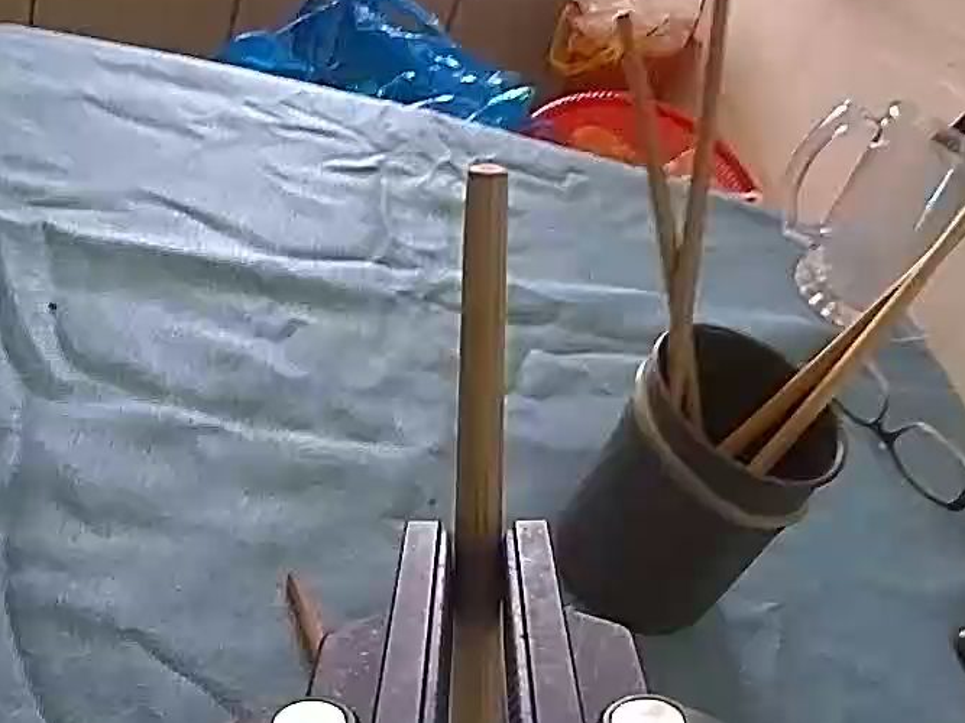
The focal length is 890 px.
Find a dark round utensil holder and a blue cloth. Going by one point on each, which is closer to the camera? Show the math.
Dark round utensil holder: at (666, 518), depth ~ 30.1 cm
Blue cloth: at (110, 354), depth ~ 35.2 cm
Depths: 30.1 < 35.2
Closer: dark round utensil holder
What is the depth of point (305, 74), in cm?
90.3
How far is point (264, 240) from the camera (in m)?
0.45
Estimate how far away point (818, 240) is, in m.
0.61
